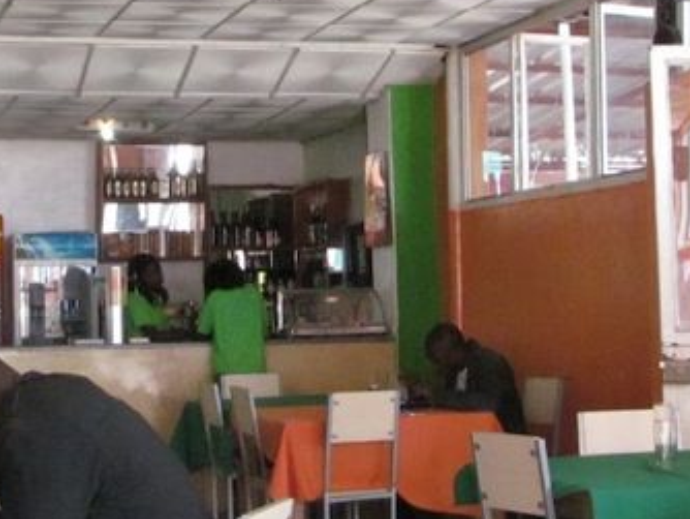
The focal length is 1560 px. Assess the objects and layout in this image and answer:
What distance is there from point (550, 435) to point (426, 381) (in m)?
1.93

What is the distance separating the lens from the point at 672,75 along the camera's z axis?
7.11 meters

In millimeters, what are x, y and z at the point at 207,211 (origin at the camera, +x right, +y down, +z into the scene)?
(-1252, -430, 14253)

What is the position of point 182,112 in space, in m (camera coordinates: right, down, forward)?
(-1.30, -1.17, 12.56)

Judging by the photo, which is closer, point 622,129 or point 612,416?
point 612,416

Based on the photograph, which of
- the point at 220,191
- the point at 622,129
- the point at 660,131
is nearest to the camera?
the point at 660,131

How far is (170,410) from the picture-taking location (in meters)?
10.4

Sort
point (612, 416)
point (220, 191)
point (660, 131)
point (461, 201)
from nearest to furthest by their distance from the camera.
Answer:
point (612, 416) → point (660, 131) → point (461, 201) → point (220, 191)

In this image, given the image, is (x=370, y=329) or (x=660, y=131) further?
(x=370, y=329)

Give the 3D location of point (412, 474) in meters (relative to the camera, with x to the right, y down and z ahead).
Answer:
(0.33, 1.06, 7.66)

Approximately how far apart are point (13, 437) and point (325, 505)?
14.7ft

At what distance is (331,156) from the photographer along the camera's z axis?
1417cm

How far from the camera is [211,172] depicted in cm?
1453

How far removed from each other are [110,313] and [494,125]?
14.1ft

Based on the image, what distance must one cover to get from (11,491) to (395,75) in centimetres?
843

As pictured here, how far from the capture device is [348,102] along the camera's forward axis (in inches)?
466

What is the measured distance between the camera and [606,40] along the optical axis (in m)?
9.21

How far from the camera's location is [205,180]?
1426cm

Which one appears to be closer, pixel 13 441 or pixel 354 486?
pixel 13 441

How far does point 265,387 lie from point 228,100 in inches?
120

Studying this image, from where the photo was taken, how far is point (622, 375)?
8695 millimetres

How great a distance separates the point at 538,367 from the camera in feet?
32.1

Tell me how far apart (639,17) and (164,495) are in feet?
21.2
